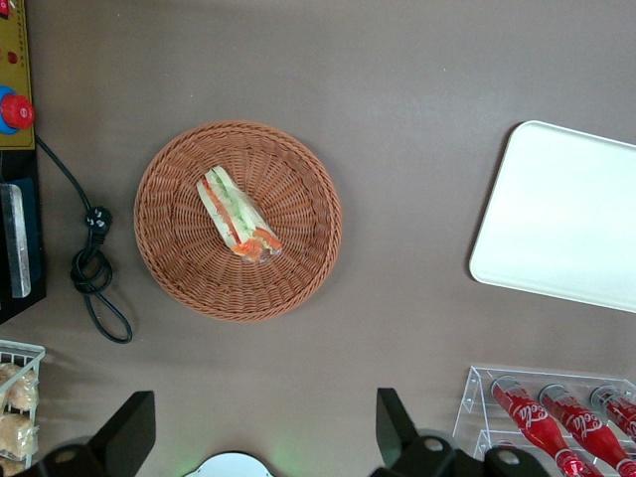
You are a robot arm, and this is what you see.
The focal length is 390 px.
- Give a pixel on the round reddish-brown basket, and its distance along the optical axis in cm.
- (299, 160), 54.2 cm
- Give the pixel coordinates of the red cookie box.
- not in the image
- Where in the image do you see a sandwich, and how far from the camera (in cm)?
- (236, 216), 53.5 cm
